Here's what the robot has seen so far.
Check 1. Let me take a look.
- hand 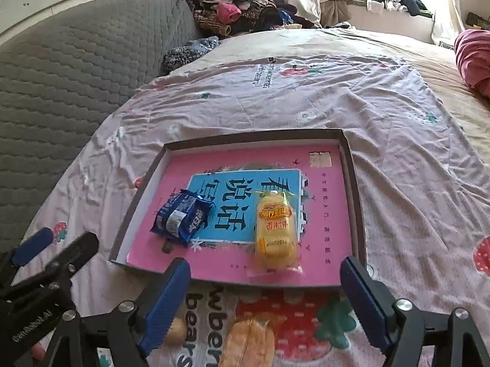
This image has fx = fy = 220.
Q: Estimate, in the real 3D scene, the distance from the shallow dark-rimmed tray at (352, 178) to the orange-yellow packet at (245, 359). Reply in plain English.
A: About 8.9 inches.
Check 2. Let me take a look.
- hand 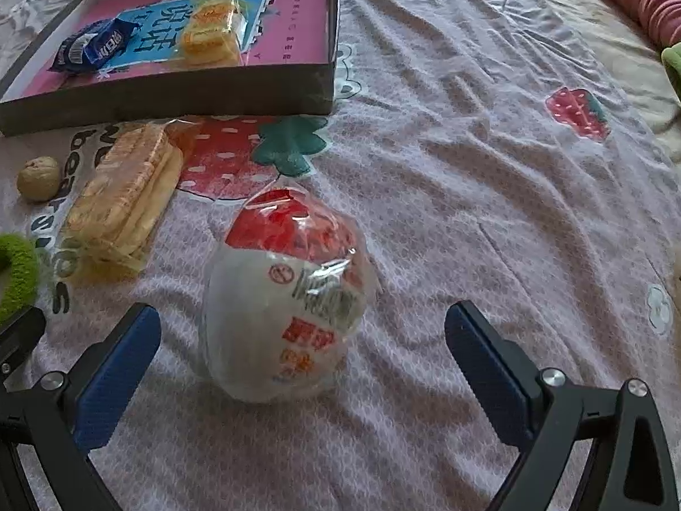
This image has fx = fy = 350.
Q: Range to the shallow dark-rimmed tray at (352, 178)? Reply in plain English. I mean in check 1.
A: 10.0 inches or so.
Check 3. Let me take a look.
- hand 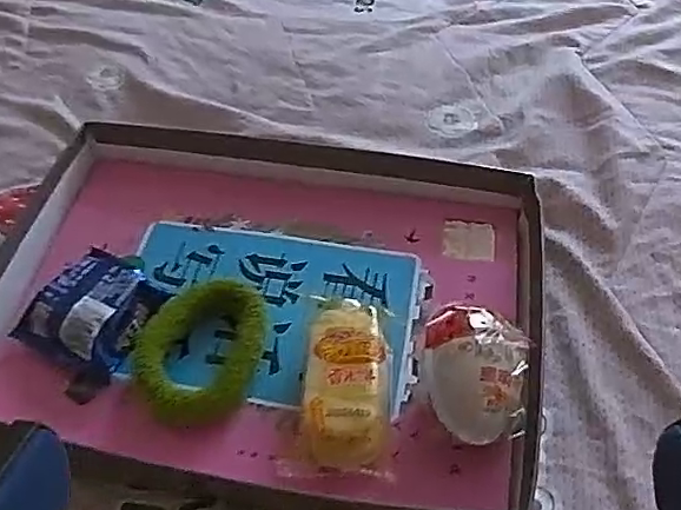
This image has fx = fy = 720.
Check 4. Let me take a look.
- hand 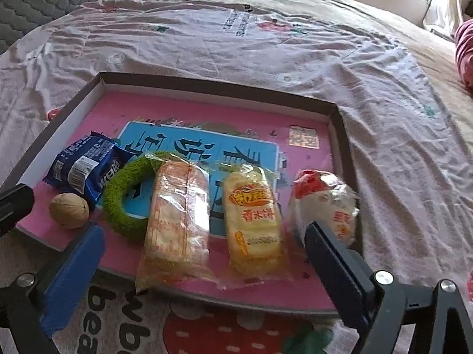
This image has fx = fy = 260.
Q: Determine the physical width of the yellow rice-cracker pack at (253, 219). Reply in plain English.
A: Best guess: 1.5 inches.
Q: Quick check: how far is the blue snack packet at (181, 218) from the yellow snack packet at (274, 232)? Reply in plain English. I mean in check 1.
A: 4.5 inches or so.
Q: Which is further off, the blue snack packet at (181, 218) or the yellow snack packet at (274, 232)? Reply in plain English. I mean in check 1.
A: The blue snack packet is farther.
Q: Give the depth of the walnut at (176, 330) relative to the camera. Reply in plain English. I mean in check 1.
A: 7.3 inches, roughly.
